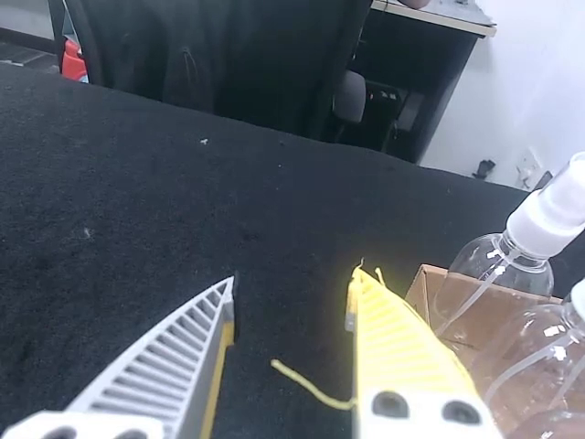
Which lies at a shorter distance from the camera: the spot at pixel column 564, row 240 or the spot at pixel column 200, row 127?
A. the spot at pixel column 564, row 240
B. the spot at pixel column 200, row 127
A
Depth to the spot at pixel column 510, row 38, please.
A. 154.0 centimetres
B. 100.9 centimetres
A
Calculate the distance from the spot at pixel column 451, row 403 to the bottle at column 512, row 265.
A. 11.5 centimetres
B. 23.8 centimetres
C. 49.0 centimetres
A
